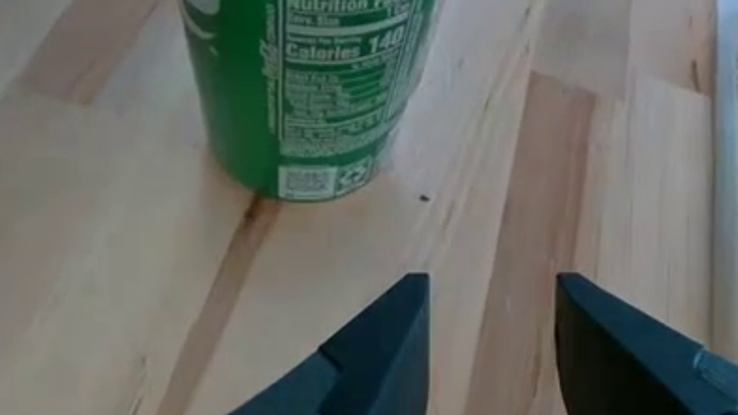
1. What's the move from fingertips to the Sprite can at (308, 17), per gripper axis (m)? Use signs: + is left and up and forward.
+0.037, +0.046, +0.033
